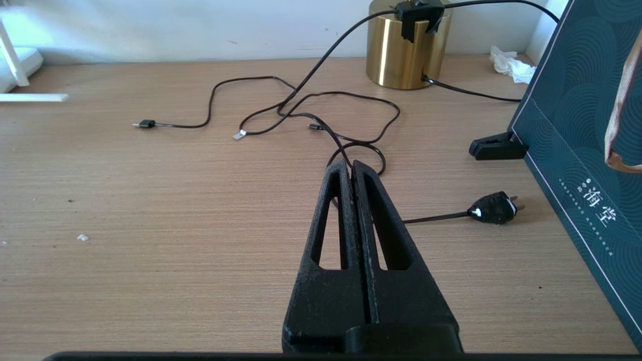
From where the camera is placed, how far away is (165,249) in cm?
32.1

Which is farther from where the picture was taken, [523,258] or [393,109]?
[393,109]

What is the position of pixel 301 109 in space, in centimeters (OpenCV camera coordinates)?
(-3.0, -10.6, 47.6)

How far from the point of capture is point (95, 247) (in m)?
0.324

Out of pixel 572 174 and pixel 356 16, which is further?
pixel 356 16

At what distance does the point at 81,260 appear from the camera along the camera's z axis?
31.5 centimetres

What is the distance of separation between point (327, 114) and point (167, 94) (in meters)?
0.259

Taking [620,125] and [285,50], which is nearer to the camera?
[620,125]

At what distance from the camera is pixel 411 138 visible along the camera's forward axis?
1.402ft

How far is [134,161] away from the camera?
40.9 cm

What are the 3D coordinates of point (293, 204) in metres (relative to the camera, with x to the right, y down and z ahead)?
(-0.031, 0.024, 0.355)

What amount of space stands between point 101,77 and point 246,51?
9.72 inches

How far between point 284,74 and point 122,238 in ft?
1.142

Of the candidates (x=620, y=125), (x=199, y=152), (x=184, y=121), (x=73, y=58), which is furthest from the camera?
(x=73, y=58)

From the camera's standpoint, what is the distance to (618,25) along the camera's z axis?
0.268m

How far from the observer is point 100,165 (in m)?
0.406

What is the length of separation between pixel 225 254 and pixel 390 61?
13.91 inches

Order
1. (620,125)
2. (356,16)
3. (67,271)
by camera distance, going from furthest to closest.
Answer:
(356,16), (67,271), (620,125)

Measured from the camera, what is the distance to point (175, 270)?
12.00 inches

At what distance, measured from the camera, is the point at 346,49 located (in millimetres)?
568

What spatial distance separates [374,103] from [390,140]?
83 millimetres

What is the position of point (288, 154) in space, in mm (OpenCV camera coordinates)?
(-42, -34, 410)

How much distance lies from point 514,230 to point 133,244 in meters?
0.386
